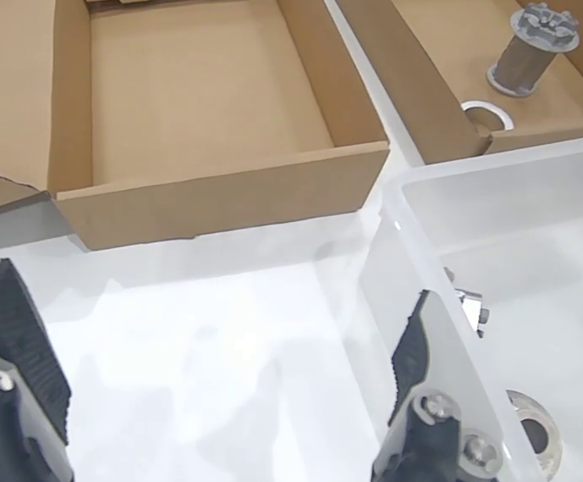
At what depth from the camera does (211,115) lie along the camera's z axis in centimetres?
34.9

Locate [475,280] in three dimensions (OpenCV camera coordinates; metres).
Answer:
(0.124, 0.028, 0.311)

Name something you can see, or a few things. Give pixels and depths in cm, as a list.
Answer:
- hub [530,48]: 37.9 cm
- table [253,249]: 29.5 cm

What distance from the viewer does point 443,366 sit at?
10.2cm

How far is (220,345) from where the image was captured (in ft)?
0.841

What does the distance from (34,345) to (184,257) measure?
194 mm

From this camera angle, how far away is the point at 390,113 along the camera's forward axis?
0.382 m

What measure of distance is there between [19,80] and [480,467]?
334mm

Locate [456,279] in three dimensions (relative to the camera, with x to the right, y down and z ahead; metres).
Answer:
(0.111, 0.027, 0.309)

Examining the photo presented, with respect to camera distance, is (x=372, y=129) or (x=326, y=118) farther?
(x=326, y=118)

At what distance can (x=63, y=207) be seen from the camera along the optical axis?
22.6 cm

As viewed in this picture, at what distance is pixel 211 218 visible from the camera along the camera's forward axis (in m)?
0.280

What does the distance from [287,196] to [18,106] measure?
197 mm

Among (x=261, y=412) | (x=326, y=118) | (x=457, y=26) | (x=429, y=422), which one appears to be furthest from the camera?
(x=457, y=26)

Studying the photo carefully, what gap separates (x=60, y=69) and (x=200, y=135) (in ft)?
0.390

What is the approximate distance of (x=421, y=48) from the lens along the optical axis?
0.341 metres

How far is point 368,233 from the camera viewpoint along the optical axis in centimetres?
31.7

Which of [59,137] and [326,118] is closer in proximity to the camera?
[59,137]
